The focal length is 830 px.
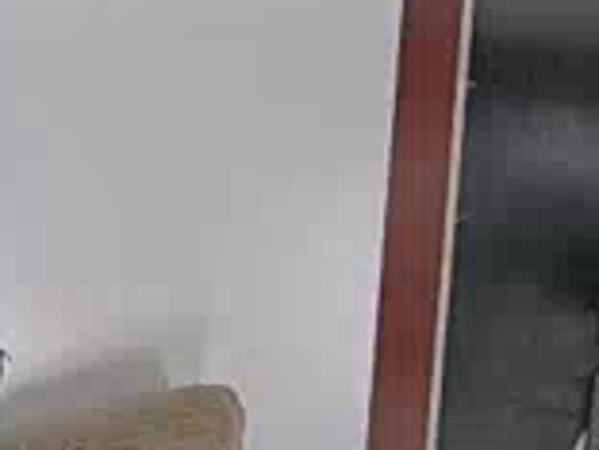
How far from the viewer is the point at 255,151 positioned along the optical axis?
1.418ft

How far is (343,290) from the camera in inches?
21.53

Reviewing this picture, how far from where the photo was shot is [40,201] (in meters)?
0.32

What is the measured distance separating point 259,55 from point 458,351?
327.2cm

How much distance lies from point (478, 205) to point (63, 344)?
3248 millimetres

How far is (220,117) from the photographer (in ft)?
1.32

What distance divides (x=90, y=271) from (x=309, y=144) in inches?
6.82

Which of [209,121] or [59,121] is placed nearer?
[59,121]

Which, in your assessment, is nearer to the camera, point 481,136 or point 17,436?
point 17,436

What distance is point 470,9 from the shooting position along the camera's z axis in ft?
10.07

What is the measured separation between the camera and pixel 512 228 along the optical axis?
397.0cm

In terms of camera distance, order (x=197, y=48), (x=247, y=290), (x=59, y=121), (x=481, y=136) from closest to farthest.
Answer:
(x=59, y=121) → (x=197, y=48) → (x=247, y=290) → (x=481, y=136)

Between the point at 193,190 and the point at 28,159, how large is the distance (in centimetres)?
10.0

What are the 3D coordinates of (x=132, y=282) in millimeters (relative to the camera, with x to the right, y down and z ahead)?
(-72, 24, 370)

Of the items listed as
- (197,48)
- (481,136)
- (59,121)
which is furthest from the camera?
(481,136)

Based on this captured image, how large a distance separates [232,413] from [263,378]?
9.2cm

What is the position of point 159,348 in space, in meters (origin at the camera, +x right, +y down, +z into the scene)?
(-0.064, 0.055, 0.395)

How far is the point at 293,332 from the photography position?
0.50 m

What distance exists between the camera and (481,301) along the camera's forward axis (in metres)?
3.69

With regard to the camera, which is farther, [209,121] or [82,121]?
[209,121]

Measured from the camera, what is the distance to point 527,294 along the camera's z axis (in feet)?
14.32

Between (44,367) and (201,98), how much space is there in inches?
5.34

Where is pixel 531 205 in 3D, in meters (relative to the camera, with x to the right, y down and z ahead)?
(1.177, -0.101, 4.185)
